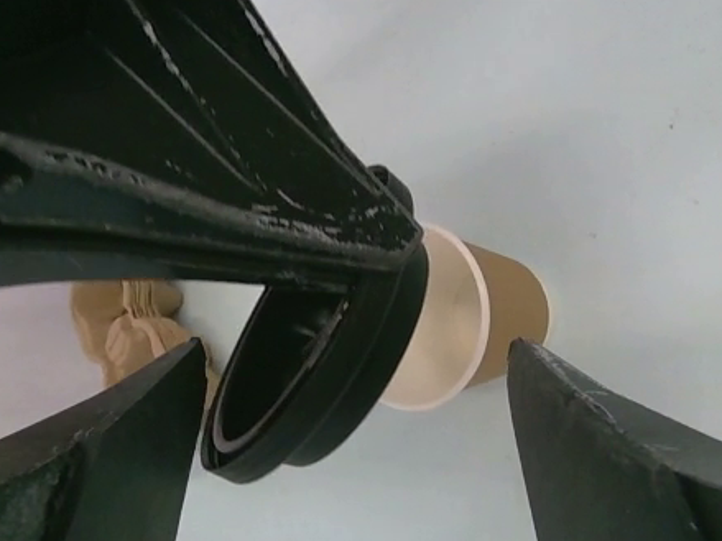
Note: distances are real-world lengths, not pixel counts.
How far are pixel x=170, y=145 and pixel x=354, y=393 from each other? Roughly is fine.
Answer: 6 cm.
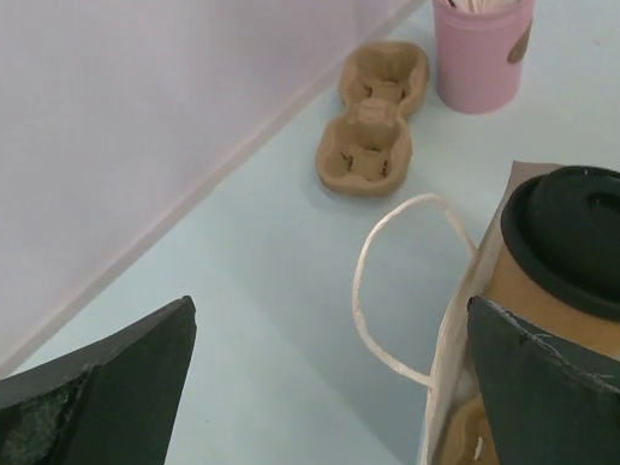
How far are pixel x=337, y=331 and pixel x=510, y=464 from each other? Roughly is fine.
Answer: 42 cm.
